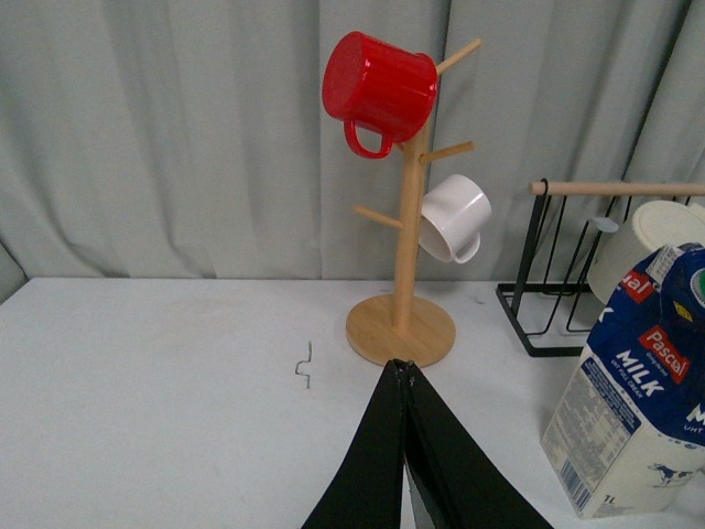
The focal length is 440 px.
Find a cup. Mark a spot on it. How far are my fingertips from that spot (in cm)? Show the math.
Where the fingertips would meet: pixel (390, 364), depth ≈ 10.2 cm
Cup: pixel (380, 87), depth ≈ 32.4 cm
Forward = object depth - fingertip depth = 32.4 - 10.2 = 22.2 cm
Right of the fingertips ≈ 1.2 cm
Down from the fingertips ≈ -15.7 cm
Straight-line distance = √(forward² + right² + down²) = √(22.2² + 1.2² + (-15.7)²) = 27.2 cm
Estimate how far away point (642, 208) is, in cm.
41.4
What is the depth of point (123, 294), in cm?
57.7
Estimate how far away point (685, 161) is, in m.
0.495
